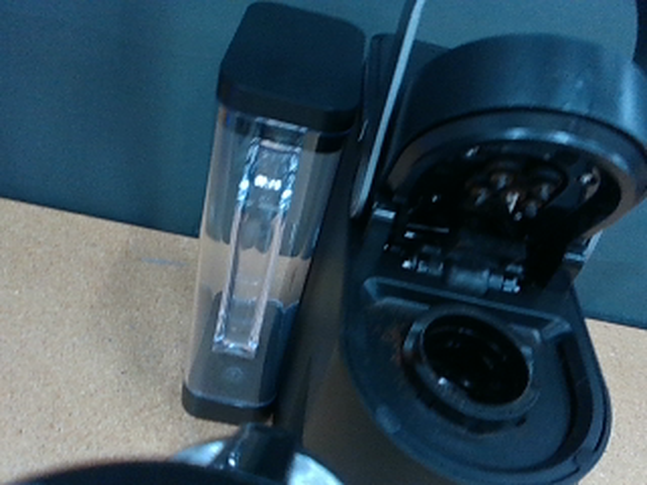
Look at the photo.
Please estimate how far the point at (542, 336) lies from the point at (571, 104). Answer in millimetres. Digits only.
122
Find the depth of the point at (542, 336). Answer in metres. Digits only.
0.296
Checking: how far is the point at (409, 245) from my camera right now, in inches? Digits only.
11.9
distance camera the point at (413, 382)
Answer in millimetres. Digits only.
253
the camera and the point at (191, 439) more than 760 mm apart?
no
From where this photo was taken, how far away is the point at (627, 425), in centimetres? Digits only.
61.8
